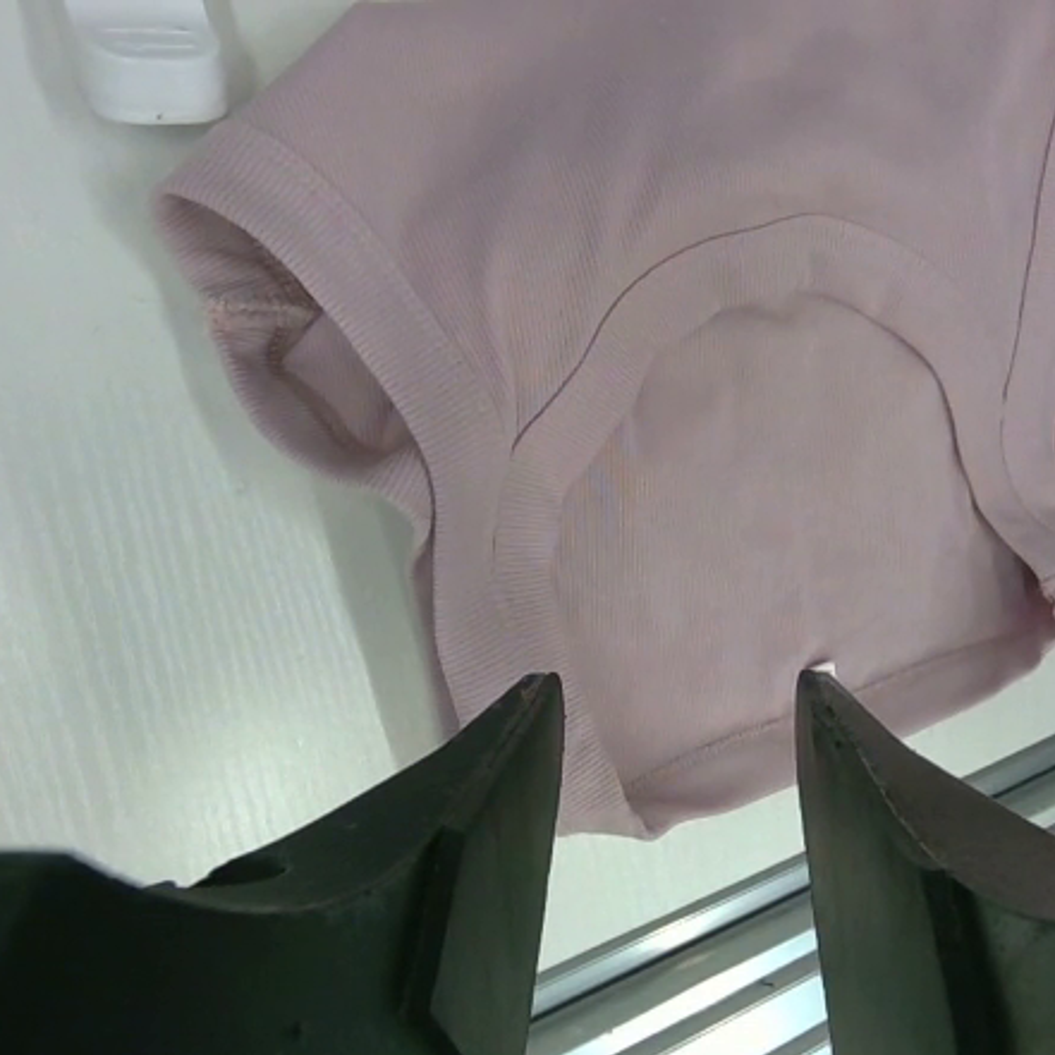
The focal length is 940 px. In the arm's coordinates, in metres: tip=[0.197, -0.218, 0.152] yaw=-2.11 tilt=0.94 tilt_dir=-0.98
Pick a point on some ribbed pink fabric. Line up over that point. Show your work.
Ribbed pink fabric: pixel (692, 300)
Where the gripper would land: (470, 632)
Offset right in the image ≈ 0.065 m
Offset up in the image ≈ 0.092 m
Image right, in the arm's axes = (cos(yaw), sin(yaw)) = (cos(-2.11), sin(-2.11)) = (-0.513, -0.858)
Image up, in the arm's axes = (-sin(yaw), cos(yaw)) = (0.858, -0.513)
Move = offset right * image right + offset up * image up = 0.065 * (-0.513, -0.858) + 0.092 * (0.858, -0.513) = (0.046, -0.103) m
Target = tip + move = (0.197, -0.218) + (0.046, -0.103) = (0.243, -0.321) m
Distance to move = sqrt(0.046^2 + (-0.103)^2) = 0.113 m
Lined up before moving (within 0.02 m)? 0.113 >= 0.02, so no
